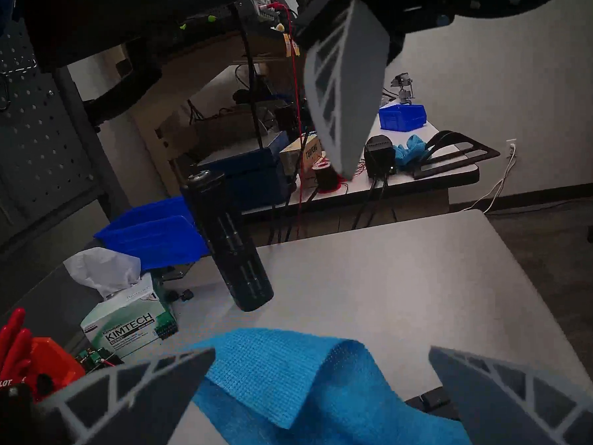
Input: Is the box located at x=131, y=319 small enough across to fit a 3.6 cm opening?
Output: Nope
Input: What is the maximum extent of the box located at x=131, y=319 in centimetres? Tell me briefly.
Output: About 12.4 cm, I think.
